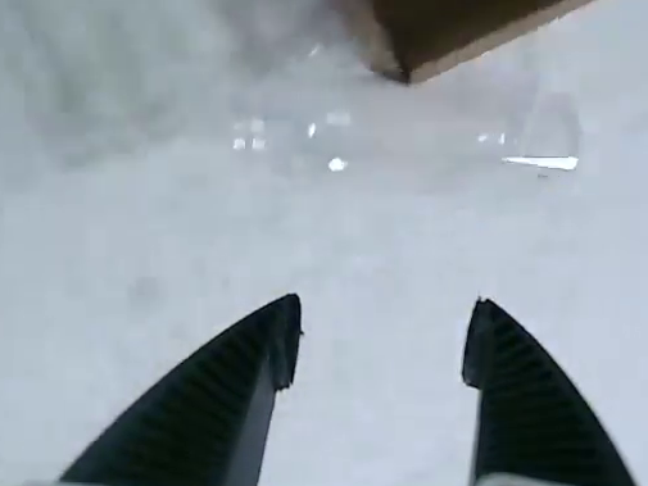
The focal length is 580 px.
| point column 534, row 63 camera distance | 23.2 cm |
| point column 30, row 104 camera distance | 20.8 cm |
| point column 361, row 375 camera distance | 26.0 cm |
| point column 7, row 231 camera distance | 22.1 cm |
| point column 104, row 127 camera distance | 21.4 cm |
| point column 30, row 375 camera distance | 24.1 cm |
